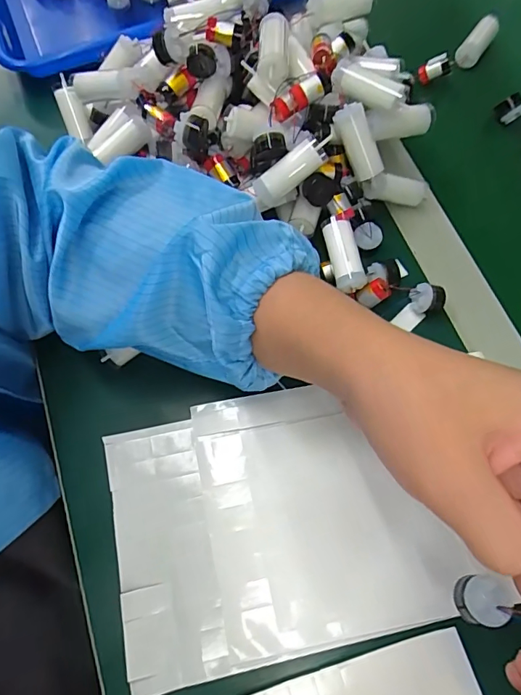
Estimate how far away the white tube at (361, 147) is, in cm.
33.1
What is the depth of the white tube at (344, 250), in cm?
32.3
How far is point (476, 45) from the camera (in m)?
0.427
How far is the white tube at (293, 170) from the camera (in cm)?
31.5
